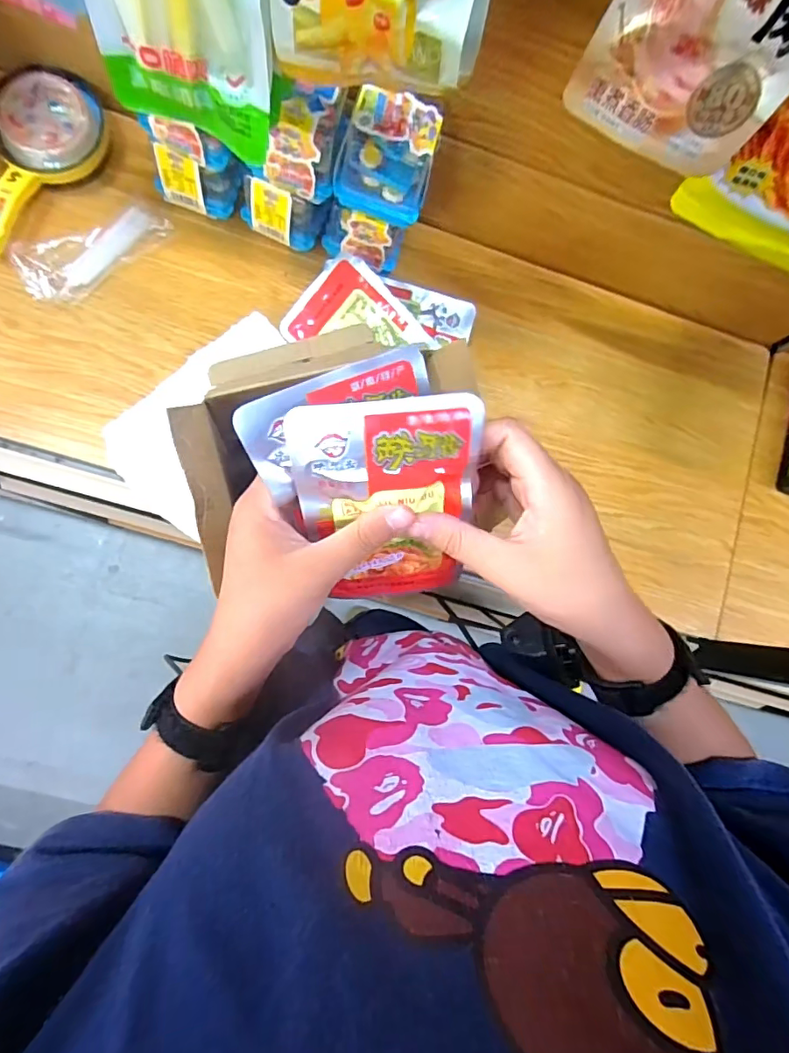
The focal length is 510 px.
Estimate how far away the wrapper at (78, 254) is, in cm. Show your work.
Endpoints: (18, 276), (169, 229)
Real span: about 13.6 cm
Apparent span = sqrt((169 - 18)^2 + (276 - 229)^2) = 158 px
Depth = focal length * real span / apparent span = 510 * 13.6 / 158 = 43.9 cm
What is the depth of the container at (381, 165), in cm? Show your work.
Endpoints: (408, 92), (374, 217)
Real span: about 9.8 cm
Apparent span = sqrt((408 - 374)^2 + (217 - 92)^2) = 130 px
Depth = focal length * real span / apparent span = 510 * 9.8 / 130 = 38.4 cm
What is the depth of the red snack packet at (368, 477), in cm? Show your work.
Endpoints: (384, 399), (384, 595)
Real span: about 10.4 cm
Apparent span = 595 - 399 = 196 px
Depth = focal length * real span / apparent span = 510 * 10.4 / 196 = 27.1 cm
